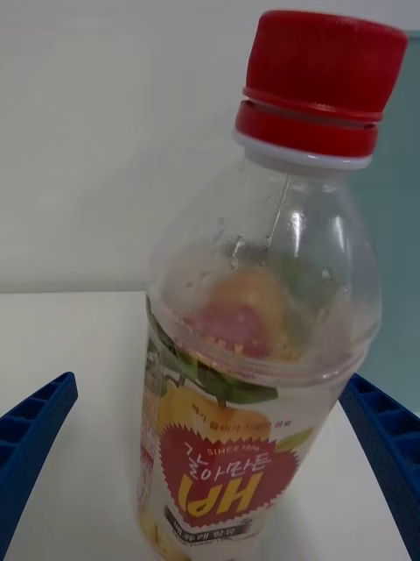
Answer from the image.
Input: Does point <228, 473> lie farther from the camera than point <108, 510>? Yes or no?
Output: No.
Input: How far is point <45, 464> from where the picture was taken?
Output: Approximately 19.0 centimetres.
Input: For my depth test, please say which of point <216, 168> and point <367, 360> is the farther object.
Output: Point <216, 168>.
